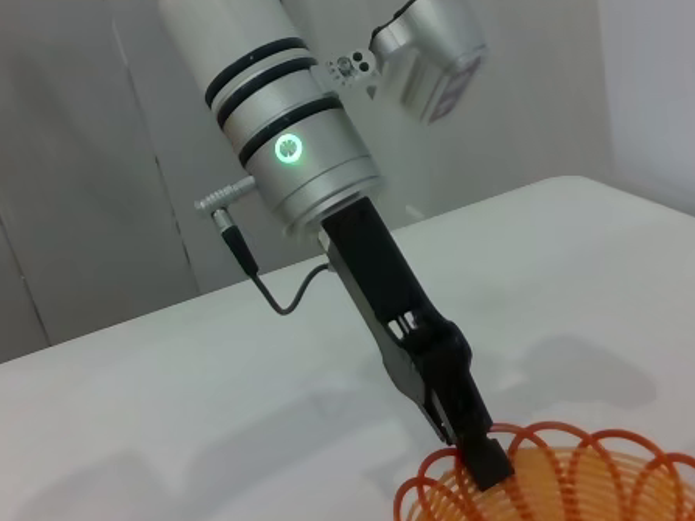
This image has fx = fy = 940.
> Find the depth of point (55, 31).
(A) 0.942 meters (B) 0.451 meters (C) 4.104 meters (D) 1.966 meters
D
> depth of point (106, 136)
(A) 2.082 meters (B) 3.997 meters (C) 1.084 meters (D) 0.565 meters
A
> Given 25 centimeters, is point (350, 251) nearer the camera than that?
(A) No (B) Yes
A
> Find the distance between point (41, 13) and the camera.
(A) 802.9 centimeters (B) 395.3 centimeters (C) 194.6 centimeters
C
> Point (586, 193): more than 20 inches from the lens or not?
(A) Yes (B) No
A
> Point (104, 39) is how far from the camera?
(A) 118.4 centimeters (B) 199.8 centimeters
B
